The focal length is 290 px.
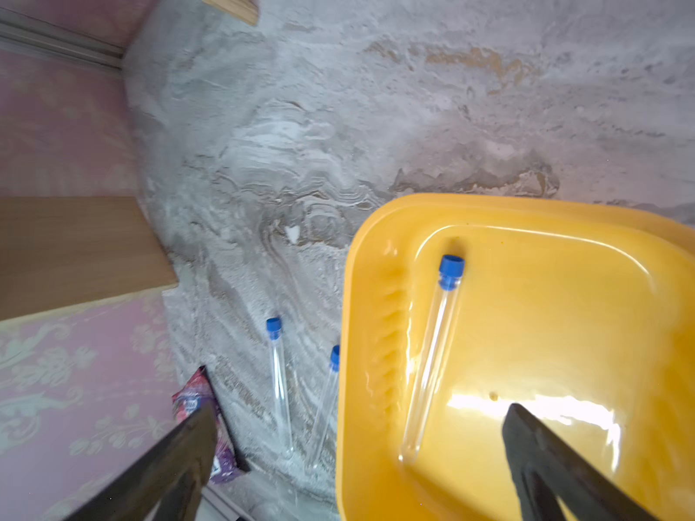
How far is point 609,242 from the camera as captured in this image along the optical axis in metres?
0.14

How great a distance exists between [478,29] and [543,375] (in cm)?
19.7

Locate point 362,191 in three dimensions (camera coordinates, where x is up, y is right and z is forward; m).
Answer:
(0.053, 0.012, 0.240)

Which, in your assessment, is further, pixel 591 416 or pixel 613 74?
pixel 591 416

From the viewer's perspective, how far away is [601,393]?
15.7cm

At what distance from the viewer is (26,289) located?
1.229 ft

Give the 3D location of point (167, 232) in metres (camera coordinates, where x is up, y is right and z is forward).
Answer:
(0.044, -0.299, 0.493)

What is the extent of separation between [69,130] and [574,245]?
708mm

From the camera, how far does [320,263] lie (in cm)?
28.1

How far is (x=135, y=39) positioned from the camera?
0.46 meters

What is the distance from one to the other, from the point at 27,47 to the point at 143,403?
0.58 m

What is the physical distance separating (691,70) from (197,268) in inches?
19.71

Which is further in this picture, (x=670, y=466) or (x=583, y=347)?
(x=583, y=347)

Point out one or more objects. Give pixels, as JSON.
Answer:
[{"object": "yellow tray", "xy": [524, 207]}]

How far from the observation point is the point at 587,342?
15.6 cm

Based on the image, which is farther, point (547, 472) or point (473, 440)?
point (473, 440)

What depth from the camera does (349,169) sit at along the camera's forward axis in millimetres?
244

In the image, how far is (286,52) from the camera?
0.27 meters
